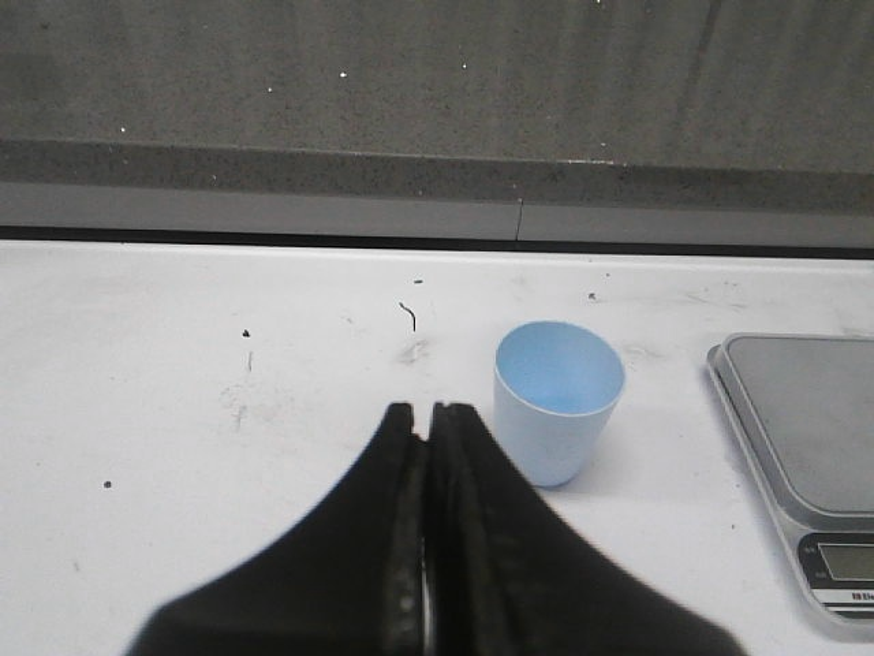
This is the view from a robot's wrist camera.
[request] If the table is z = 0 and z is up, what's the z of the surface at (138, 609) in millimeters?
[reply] 0mm
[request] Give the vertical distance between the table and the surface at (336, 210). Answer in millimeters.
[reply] 37mm
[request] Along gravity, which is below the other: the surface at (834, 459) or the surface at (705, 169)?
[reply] the surface at (834, 459)
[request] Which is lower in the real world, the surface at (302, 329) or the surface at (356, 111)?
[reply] the surface at (302, 329)
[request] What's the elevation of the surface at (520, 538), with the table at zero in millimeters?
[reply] 286mm
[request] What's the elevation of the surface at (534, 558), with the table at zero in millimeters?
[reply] 289mm
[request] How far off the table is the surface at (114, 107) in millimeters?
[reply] 98mm
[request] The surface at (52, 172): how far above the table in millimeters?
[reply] 65mm
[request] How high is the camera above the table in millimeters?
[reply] 356mm
